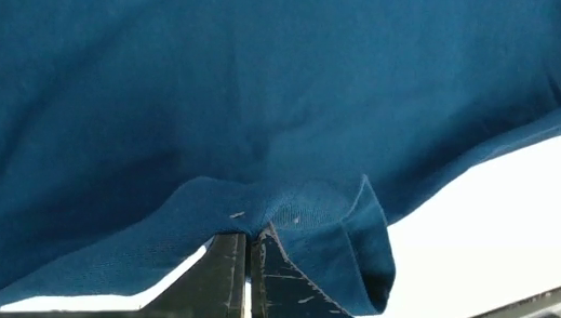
Distance of the surface at (1, 285) from the lens in cm?
About 24.8 cm.
distance camera the surface at (404, 228)
In cm, please.
About 41.5 cm.
The surface at (185, 22) — depth in cm?
About 27.1 cm.
